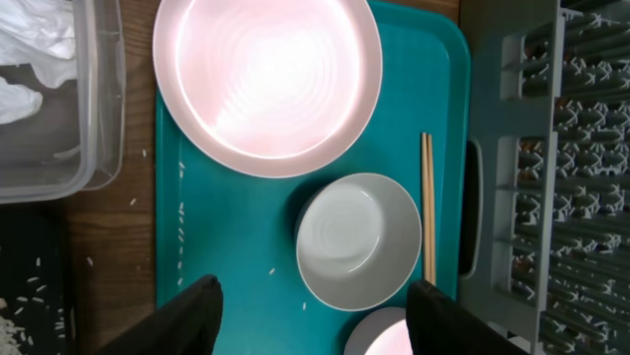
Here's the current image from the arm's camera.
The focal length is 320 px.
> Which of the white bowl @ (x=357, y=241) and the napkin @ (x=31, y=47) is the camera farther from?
The white bowl
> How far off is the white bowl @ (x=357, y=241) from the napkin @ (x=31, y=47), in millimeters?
292 mm
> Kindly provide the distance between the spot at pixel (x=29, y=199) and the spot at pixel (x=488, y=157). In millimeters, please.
361 mm
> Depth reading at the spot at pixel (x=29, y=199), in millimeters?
155 mm
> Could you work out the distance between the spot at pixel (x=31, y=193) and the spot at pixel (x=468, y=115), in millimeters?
364 mm
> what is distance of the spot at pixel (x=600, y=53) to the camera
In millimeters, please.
396 mm
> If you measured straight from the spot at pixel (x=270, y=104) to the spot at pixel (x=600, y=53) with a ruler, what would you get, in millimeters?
419 mm
